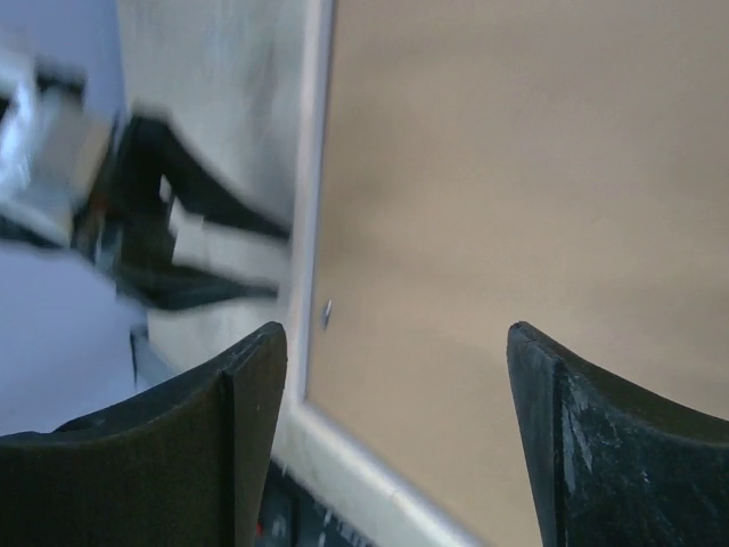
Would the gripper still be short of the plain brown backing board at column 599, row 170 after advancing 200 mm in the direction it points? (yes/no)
no

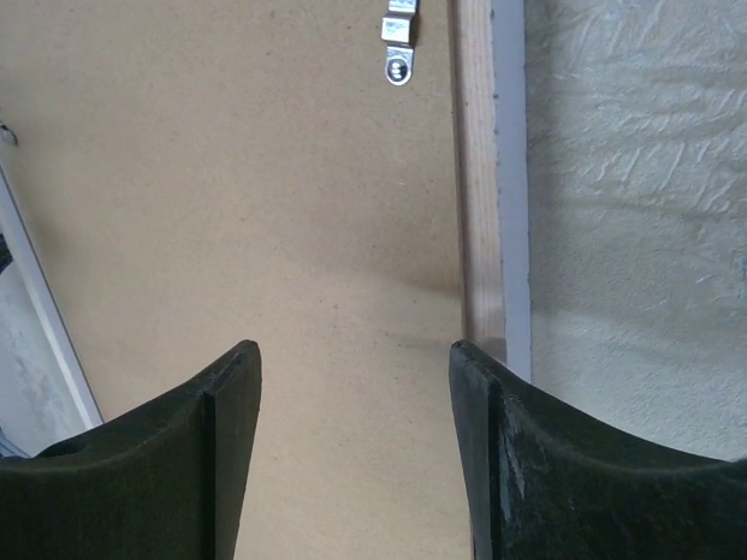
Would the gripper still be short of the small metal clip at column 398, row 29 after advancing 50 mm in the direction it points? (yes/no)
yes

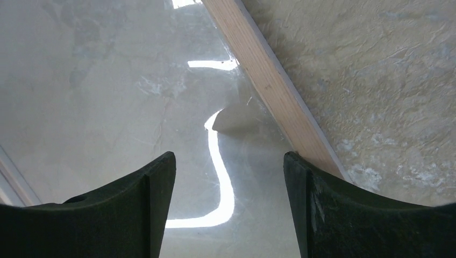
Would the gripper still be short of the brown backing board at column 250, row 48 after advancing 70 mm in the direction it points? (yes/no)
no

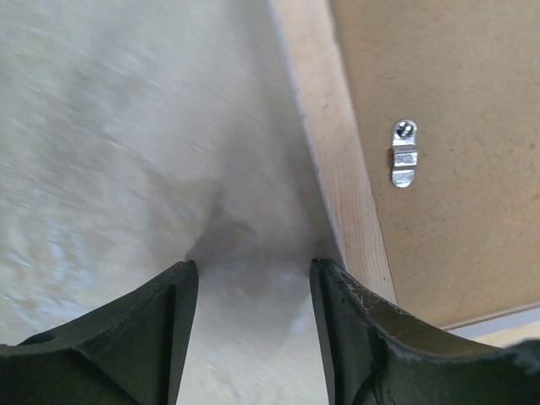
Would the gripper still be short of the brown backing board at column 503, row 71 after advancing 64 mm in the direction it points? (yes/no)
no

